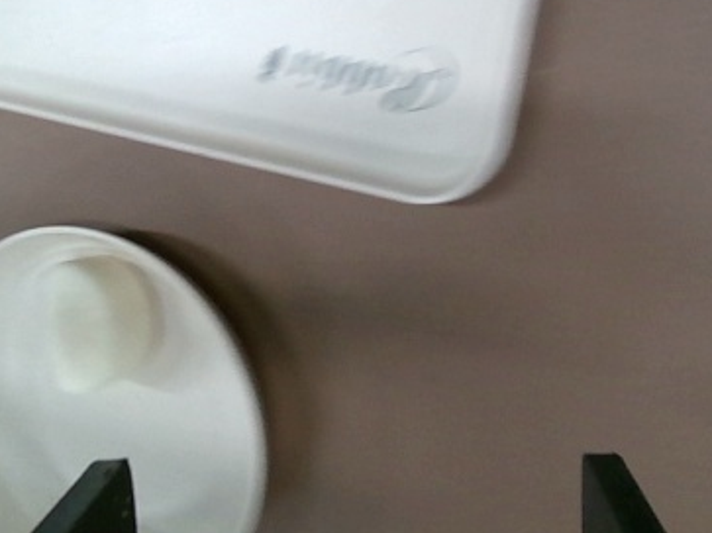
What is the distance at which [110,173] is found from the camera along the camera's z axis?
380 millimetres

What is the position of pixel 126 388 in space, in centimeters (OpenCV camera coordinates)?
(-11.5, 6.1, 40.0)

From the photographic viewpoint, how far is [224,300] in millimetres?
369

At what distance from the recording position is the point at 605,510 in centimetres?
13.0

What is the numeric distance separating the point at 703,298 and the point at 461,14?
14.4cm

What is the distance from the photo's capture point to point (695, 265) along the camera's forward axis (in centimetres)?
28.0

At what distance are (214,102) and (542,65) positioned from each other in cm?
14.8

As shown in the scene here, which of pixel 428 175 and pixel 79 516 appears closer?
pixel 79 516

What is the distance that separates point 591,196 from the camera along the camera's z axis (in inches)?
11.41

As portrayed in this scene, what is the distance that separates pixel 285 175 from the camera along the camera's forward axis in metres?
0.341

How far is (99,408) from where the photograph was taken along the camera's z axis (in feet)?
1.351

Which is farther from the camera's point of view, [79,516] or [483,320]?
[483,320]

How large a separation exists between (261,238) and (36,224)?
135mm

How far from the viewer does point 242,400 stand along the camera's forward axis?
0.364 m

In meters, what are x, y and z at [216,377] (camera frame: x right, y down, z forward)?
(-0.065, 0.051, 0.370)

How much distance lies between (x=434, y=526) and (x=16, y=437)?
236mm

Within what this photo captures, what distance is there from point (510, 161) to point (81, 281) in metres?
0.221

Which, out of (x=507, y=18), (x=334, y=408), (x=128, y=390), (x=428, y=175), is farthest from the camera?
(x=128, y=390)

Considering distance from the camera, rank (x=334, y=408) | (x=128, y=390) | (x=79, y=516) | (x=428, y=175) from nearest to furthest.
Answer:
(x=79, y=516) → (x=428, y=175) → (x=334, y=408) → (x=128, y=390)

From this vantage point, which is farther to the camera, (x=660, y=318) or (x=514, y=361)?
(x=514, y=361)

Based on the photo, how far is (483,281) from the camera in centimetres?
31.5

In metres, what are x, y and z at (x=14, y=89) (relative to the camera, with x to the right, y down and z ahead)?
(-0.173, -0.091, 0.390)

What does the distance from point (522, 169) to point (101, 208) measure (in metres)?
0.213
